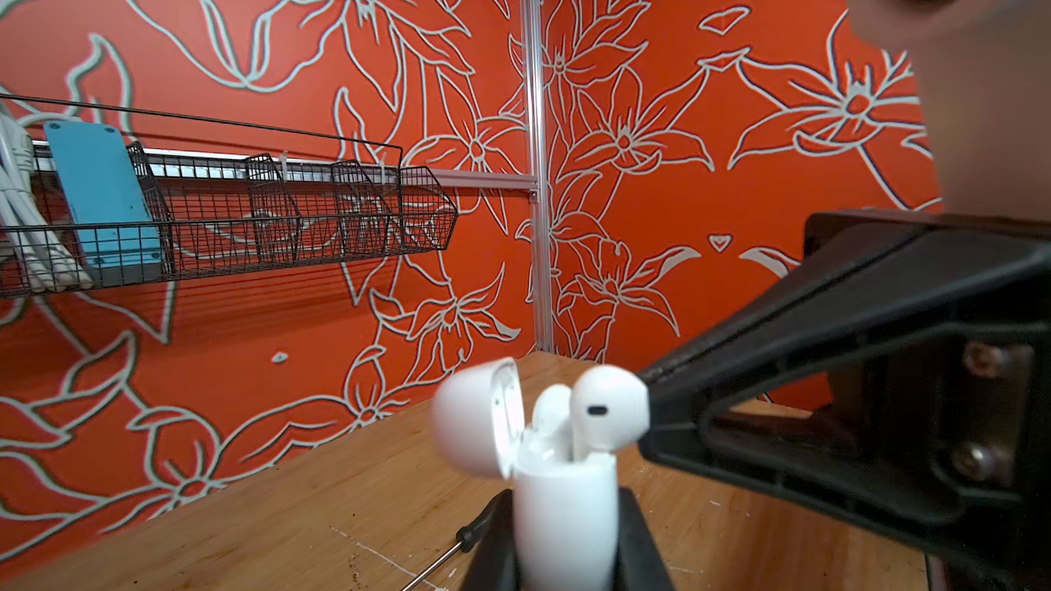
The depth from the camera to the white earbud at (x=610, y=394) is 8.1 centimeters.
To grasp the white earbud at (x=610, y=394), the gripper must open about 1.6 centimeters.
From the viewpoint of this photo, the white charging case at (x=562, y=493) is 7.1 centimeters away.
